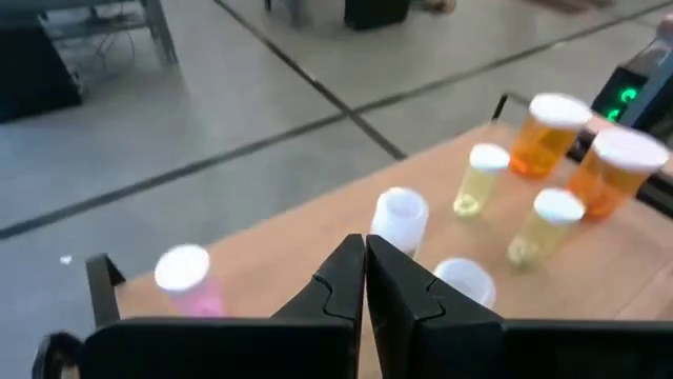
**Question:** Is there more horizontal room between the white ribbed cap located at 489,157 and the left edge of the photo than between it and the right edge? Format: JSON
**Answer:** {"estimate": "yes"}

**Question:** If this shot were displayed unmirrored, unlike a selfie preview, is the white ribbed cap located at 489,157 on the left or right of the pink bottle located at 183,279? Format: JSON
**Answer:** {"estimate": "right"}

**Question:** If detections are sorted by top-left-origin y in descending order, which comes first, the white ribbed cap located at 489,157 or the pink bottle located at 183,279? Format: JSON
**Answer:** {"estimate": "the pink bottle"}

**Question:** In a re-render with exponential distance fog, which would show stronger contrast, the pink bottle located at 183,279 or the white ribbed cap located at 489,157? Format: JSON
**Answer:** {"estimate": "the pink bottle"}

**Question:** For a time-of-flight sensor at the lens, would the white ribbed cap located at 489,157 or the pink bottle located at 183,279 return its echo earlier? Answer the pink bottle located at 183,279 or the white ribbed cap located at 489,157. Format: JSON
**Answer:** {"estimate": "the pink bottle"}

